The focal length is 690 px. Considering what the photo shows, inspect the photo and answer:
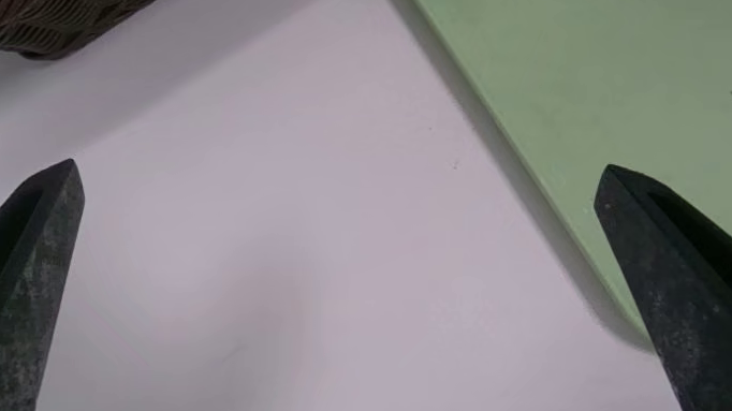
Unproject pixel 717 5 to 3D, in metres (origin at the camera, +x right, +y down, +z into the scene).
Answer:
(0.146, -0.083, 0.306)

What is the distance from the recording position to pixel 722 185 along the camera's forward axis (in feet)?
0.952

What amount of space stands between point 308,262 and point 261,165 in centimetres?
5.1

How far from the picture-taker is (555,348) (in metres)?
0.285

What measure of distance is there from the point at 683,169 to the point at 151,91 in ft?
0.784

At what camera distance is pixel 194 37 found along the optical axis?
1.101 ft

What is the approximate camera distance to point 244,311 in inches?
11.93

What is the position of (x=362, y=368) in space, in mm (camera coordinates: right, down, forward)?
(-2, 68, 292)

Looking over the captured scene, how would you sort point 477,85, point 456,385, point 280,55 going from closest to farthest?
point 456,385 → point 477,85 → point 280,55

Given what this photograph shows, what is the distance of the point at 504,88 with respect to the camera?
0.310 metres

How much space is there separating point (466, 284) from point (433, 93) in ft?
0.282

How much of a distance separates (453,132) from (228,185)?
10.4cm

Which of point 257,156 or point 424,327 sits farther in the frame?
point 257,156

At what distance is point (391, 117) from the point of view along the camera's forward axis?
0.315 meters

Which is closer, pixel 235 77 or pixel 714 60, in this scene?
pixel 714 60

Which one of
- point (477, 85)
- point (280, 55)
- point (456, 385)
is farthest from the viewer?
point (280, 55)

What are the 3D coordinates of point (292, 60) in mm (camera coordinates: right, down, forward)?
(-35, -68, 326)

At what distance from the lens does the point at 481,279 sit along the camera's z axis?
294 millimetres

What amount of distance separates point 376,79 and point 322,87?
0.082 ft

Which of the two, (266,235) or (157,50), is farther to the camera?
(157,50)

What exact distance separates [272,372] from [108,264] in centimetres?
9.4

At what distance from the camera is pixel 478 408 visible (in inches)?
11.14

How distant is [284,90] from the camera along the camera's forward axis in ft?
1.062
